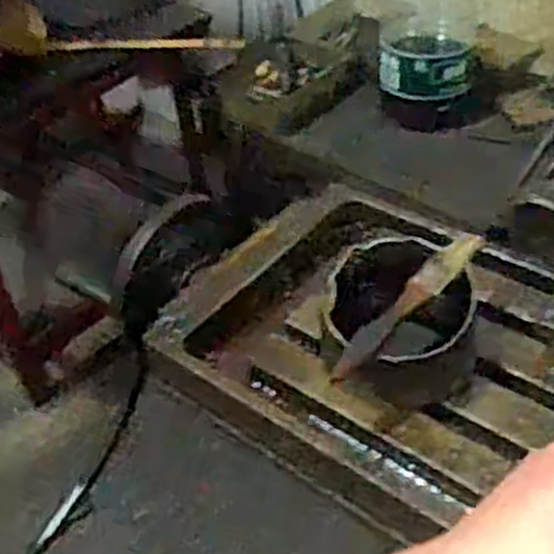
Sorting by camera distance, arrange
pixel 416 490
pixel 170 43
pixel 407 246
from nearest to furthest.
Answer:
1. pixel 416 490
2. pixel 407 246
3. pixel 170 43

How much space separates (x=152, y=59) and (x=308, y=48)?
14.19 inches

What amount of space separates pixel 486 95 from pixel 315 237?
1.052 metres

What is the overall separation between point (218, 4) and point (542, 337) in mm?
1792

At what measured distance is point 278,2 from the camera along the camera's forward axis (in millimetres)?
2175

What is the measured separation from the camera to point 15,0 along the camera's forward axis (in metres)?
1.461

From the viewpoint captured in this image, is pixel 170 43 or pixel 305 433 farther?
pixel 170 43

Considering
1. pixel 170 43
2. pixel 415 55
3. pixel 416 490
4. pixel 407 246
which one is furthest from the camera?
pixel 170 43

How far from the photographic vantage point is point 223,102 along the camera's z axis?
5.574 feet

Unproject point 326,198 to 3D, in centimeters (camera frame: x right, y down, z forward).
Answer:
(4.4, -6.9, 72.1)

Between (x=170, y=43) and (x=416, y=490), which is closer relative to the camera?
(x=416, y=490)

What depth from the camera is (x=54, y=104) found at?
1.620 metres

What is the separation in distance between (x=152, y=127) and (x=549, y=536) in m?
1.587

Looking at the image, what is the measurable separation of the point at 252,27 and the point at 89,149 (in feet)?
2.278

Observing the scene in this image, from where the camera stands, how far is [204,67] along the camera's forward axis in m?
1.675

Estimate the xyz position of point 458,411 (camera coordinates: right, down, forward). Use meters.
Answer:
(0.119, 0.088, 0.544)

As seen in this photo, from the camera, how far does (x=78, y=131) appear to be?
1699mm

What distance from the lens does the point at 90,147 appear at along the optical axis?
5.694 feet

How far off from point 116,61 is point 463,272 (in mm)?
1310

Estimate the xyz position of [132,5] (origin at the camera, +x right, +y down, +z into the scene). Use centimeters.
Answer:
(-28.8, -54.0, 162.4)

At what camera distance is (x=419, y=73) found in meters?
1.495

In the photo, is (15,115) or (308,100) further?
(308,100)

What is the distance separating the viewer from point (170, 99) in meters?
1.797
